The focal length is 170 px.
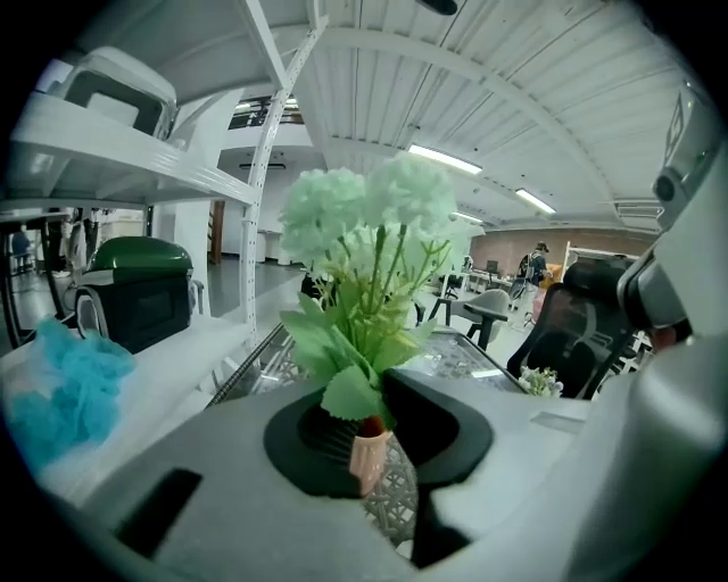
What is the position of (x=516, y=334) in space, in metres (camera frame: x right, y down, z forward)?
(2.615, 0.828, 2.411)

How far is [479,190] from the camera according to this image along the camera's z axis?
3322 millimetres

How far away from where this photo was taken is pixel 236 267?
285.6cm

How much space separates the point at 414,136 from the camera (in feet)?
7.27

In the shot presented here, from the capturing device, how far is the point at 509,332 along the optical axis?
97.82 inches

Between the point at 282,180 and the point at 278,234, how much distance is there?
4.489 feet

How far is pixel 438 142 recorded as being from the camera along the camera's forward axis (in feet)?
7.25

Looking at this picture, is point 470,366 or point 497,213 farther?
point 497,213

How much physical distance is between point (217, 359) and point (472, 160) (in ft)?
12.97

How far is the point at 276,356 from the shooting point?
0.34 m

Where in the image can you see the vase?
(370, 455)

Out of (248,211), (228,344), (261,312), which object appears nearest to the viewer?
(228,344)

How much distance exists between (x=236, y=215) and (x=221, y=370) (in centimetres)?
439.6

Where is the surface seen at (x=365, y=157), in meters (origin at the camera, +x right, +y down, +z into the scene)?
(-0.058, -2.697, 3.034)

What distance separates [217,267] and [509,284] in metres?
6.72

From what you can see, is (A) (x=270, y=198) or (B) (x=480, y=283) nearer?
(A) (x=270, y=198)

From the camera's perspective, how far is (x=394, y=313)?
0.11 meters

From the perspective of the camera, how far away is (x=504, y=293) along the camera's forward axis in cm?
94.7
